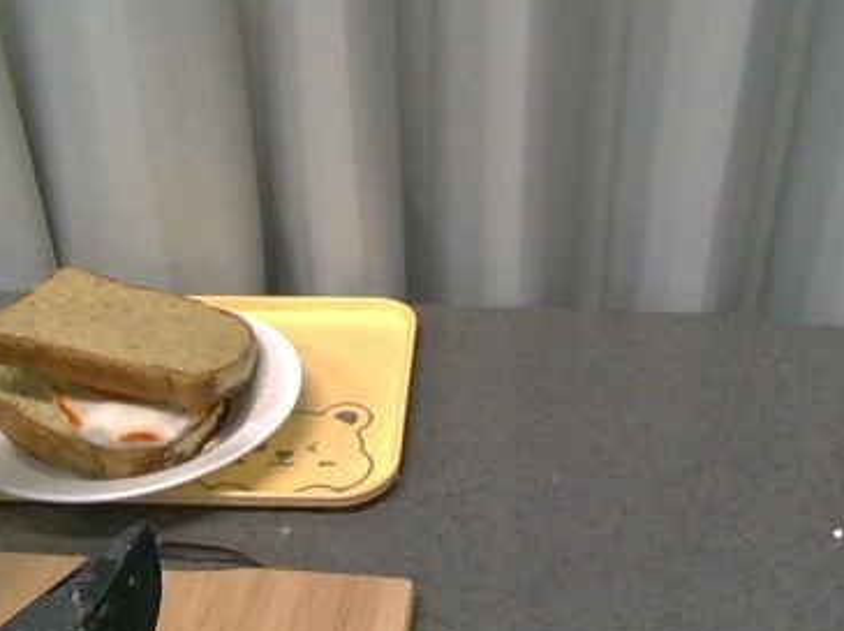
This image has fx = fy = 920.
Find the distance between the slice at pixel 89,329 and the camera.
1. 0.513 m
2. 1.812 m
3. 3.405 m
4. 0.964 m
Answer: 1.
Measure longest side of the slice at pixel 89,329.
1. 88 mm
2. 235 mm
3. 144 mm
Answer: 3.
